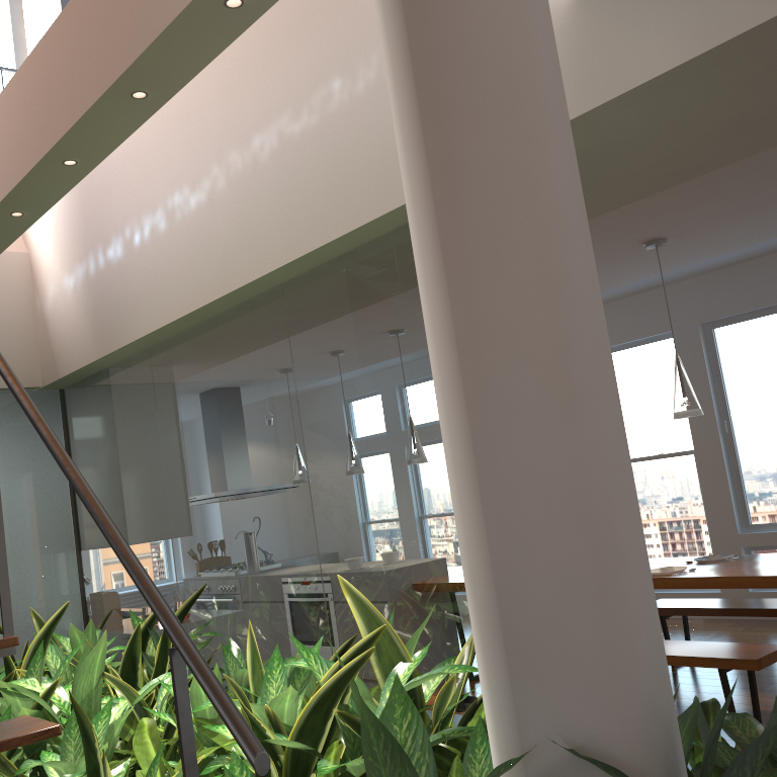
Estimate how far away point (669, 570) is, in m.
5.002
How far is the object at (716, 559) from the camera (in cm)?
524.5
